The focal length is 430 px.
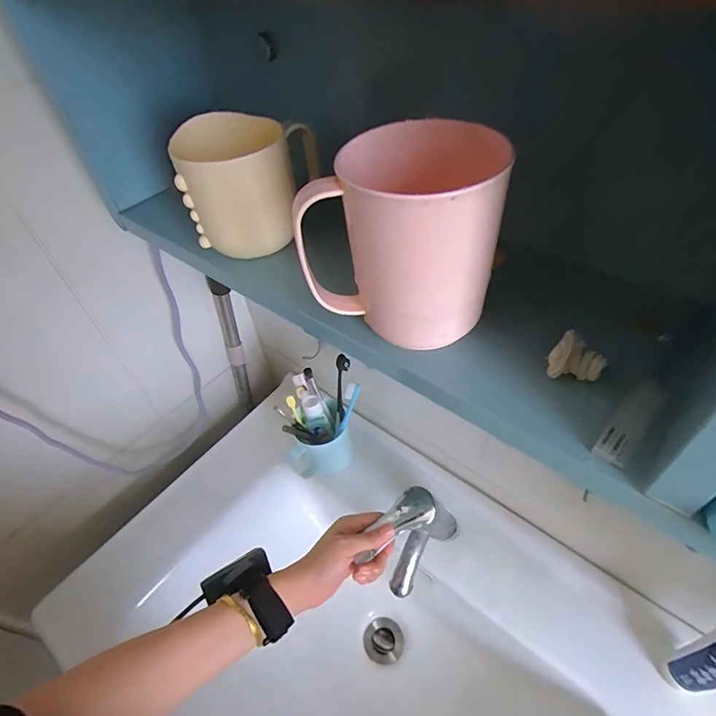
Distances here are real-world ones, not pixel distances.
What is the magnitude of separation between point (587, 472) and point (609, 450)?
0.046 feet

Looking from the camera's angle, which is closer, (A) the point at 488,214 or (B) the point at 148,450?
(A) the point at 488,214

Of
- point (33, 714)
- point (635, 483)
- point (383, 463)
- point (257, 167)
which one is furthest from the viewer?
point (383, 463)

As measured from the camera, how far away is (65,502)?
583 millimetres

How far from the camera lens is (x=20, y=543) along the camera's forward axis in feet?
1.890

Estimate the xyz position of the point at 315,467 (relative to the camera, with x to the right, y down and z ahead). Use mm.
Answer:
(-63, 161, 635)

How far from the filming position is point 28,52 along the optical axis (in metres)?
0.335

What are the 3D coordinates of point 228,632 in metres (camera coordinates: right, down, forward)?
(-0.116, 0.246, 0.387)

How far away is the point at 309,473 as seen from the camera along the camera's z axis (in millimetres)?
633

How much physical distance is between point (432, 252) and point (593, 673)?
0.530m

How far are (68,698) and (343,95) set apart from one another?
0.572 meters

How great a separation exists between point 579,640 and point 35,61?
0.768 metres

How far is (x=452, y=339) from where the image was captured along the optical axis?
24.3 cm

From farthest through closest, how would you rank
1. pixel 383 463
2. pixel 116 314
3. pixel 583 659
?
pixel 116 314 > pixel 383 463 > pixel 583 659

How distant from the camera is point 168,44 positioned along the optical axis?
339 millimetres

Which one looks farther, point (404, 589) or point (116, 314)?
point (116, 314)

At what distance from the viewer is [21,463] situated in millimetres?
498

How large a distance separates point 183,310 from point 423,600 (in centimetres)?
56.9

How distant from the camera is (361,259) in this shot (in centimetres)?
23.1

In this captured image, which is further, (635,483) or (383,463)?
(383,463)

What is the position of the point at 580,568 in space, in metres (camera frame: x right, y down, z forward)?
(0.274, 0.260, 0.534)

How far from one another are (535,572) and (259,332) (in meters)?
0.551

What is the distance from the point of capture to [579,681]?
0.473m
